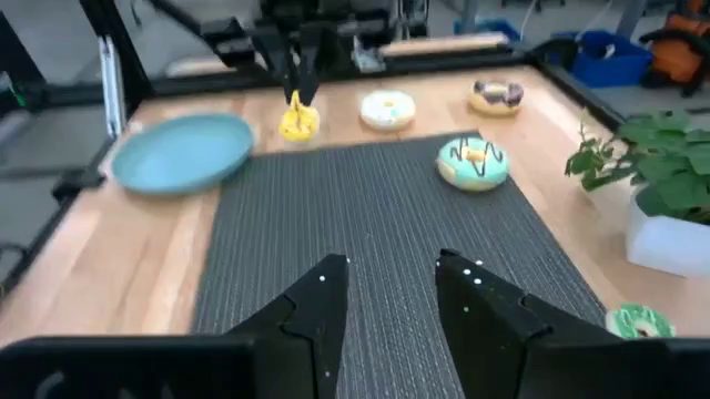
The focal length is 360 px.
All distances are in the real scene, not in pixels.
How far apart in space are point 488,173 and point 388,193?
0.379 ft

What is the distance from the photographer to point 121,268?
35.8 centimetres

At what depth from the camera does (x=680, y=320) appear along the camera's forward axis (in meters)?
0.294

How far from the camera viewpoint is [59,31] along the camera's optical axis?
3044mm

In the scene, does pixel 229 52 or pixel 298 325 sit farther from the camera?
pixel 229 52

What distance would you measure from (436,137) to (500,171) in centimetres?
12.5

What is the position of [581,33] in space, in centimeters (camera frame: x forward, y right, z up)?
(237.3, 150.4, 112.3)

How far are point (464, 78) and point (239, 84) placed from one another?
40.4cm

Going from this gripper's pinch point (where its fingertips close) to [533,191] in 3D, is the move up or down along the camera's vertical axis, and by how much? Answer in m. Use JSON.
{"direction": "up", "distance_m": 0.031}

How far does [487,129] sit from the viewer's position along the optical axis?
52.3 cm

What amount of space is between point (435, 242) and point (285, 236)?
0.156 metres

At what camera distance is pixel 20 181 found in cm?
190.7

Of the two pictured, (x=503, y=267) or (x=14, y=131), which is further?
(x=14, y=131)

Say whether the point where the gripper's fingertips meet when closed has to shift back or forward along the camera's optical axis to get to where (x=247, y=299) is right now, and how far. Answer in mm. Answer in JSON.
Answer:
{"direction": "forward", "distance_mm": 216}

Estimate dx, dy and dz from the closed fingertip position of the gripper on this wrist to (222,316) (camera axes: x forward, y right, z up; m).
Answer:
(0.205, -0.128, -0.082)

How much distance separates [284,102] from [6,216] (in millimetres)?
1917

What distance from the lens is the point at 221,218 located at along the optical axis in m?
0.405

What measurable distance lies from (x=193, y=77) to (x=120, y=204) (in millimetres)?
324

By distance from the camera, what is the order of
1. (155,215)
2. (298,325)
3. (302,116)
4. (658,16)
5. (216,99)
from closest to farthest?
(298,325), (302,116), (155,215), (216,99), (658,16)

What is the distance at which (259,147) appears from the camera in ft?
1.673

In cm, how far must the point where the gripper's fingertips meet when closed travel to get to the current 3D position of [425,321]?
21.5

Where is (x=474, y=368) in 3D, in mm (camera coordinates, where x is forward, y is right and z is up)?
(79, 26, -37)

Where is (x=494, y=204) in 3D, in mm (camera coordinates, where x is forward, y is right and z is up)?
(405, 156, -3)

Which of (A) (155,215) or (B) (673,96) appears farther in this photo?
(B) (673,96)

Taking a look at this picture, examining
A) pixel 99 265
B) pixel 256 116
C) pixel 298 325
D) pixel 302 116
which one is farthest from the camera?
pixel 256 116

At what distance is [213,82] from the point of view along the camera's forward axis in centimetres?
63.5

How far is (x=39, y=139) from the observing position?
7.150 feet
